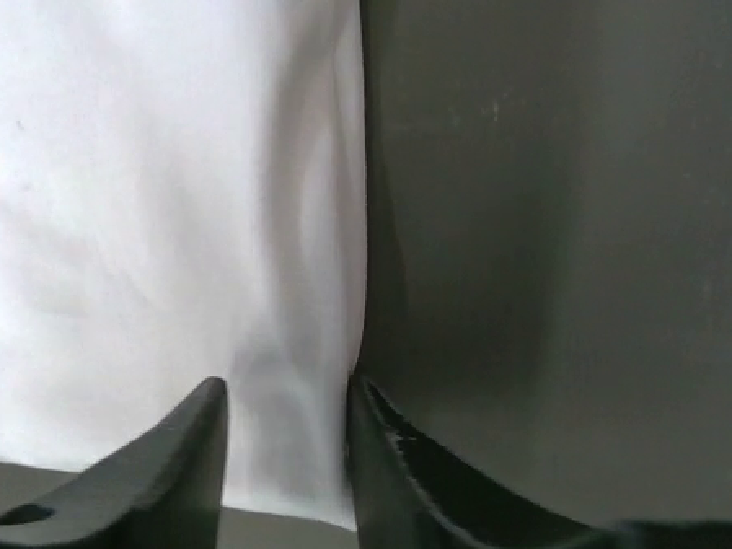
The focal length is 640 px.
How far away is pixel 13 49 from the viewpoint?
14.7cm

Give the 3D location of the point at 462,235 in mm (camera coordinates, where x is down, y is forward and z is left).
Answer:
(-8, 134, -19)

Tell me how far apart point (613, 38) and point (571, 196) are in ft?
0.092

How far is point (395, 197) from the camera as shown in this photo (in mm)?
136

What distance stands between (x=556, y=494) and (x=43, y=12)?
0.522 ft

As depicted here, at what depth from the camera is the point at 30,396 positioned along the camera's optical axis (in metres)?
0.175

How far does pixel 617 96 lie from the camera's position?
0.387 feet

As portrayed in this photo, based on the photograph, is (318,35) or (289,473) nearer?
(318,35)

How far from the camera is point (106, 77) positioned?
5.58 inches

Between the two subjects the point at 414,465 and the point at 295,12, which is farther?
the point at 295,12

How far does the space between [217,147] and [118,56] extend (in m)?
0.032

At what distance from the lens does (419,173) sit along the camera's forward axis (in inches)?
5.25

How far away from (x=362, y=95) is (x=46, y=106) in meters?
0.079

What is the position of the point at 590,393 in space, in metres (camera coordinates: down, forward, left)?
(0.024, 0.134, -0.046)

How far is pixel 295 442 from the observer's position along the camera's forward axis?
14.8cm

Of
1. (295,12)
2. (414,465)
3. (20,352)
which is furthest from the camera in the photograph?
(20,352)

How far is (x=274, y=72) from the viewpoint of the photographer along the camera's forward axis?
123 millimetres

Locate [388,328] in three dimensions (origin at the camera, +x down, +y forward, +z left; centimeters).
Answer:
(1.2, 14.5, -0.5)

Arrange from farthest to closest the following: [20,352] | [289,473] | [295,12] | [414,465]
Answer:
[20,352] > [289,473] > [295,12] > [414,465]

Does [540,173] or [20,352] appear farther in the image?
[20,352]

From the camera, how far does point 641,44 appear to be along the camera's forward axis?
0.115m

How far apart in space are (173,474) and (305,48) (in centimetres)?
8.1

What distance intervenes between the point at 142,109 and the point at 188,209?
0.080 feet
